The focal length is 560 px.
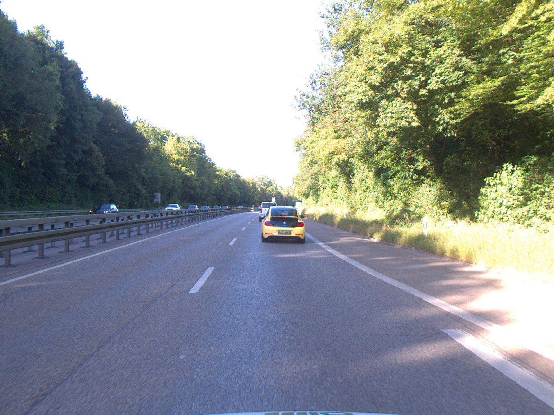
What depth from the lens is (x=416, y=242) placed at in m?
21.6

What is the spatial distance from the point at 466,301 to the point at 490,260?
250 inches

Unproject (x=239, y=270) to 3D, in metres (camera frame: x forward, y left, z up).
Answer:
(13.12, 0.87, -1.40)

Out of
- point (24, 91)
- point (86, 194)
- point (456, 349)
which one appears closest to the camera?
point (456, 349)

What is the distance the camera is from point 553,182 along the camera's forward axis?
60.7 feet

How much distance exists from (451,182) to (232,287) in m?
21.4

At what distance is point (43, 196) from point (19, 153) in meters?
6.89

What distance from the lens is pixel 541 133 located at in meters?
22.1

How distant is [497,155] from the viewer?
2716cm

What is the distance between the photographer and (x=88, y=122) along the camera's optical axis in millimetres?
64027

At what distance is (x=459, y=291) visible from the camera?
10417 mm

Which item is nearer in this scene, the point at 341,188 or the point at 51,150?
the point at 341,188

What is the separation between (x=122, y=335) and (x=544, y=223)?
648 inches

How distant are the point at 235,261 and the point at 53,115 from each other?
43561 mm

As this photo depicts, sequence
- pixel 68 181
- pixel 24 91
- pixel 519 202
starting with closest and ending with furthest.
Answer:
pixel 519 202, pixel 24 91, pixel 68 181

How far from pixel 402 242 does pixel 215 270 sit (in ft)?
39.9

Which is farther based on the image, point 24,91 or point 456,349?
point 24,91

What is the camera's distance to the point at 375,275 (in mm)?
12568

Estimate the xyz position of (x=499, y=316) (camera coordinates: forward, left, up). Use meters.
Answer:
(8.02, -3.19, -1.50)

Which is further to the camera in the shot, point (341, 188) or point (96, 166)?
point (96, 166)

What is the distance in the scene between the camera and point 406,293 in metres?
10.0

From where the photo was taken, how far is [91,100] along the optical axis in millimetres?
77088

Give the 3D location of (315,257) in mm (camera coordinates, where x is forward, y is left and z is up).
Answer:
(16731, -1145, -1417)
